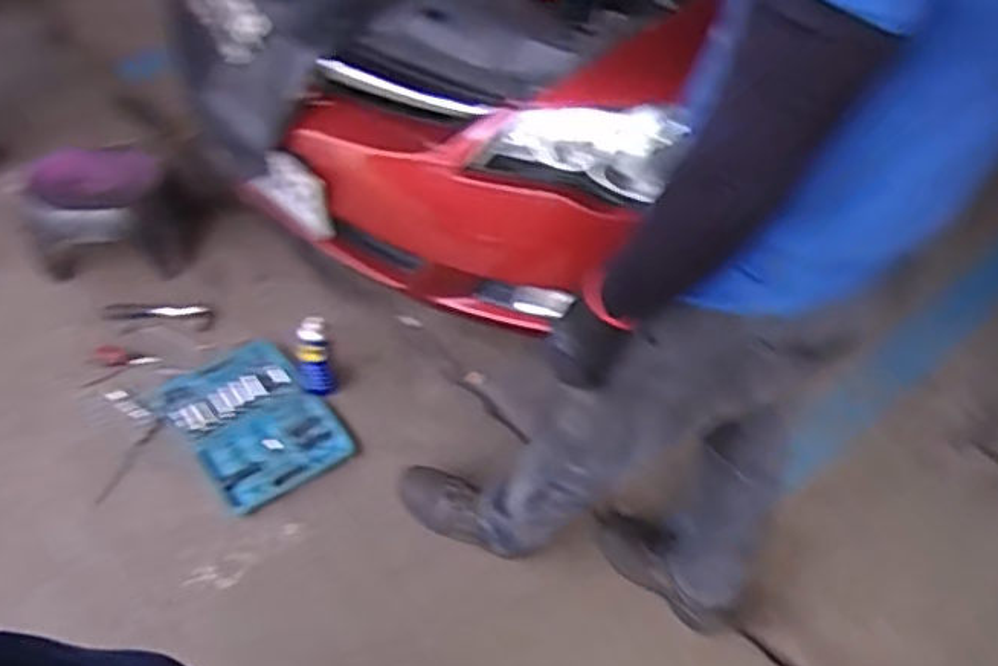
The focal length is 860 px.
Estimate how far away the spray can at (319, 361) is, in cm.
185.1
